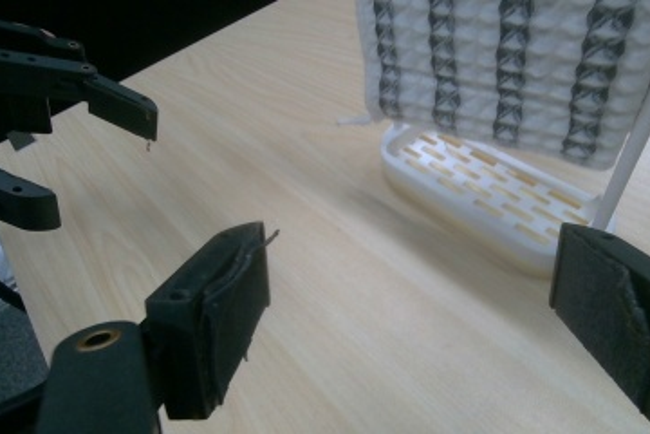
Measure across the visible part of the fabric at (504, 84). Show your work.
True span: about 13.5 cm
Edge pixels: (367, 84), (649, 84)
Span in the image = 649 - 367 = 282 px
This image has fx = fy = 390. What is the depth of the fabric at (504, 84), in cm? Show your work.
Distance from the camera = focal length * true span / span in the image = 390 * 13.5 / 282 = 18.7 cm
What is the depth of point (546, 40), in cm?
15.4
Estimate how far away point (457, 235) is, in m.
0.258
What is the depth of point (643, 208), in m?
0.250
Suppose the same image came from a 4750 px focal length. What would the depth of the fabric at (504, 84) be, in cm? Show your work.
Distance from the camera = focal length * true span / span in the image = 4750 * 13.5 / 282 = 227.4 cm
